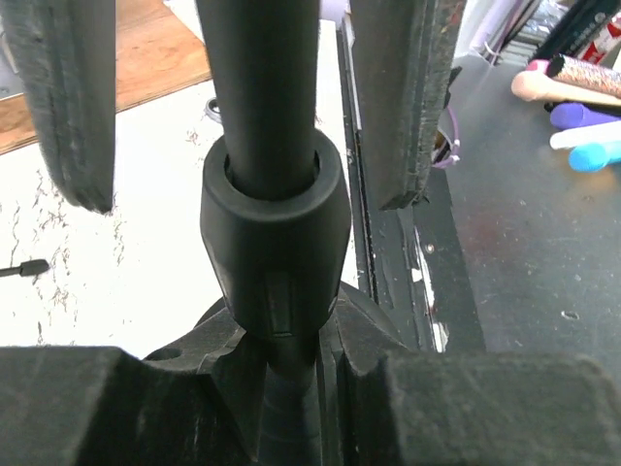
depth margin the surface at (583, 52) over the surface at (122, 98): 241 millimeters
dist the surface at (583, 52) to the surface at (77, 102): 911 millimeters
measured depth of the surface at (437, 90): 75 millimeters
the surface at (375, 389) vs the surface at (462, 226) farther: The surface at (462, 226)
the surface at (77, 102) distance to camera: 62 millimeters
distance from camera to the surface at (89, 249): 376 millimeters
straight-line distance the surface at (462, 226) to the surface at (89, 249): 442 millimeters
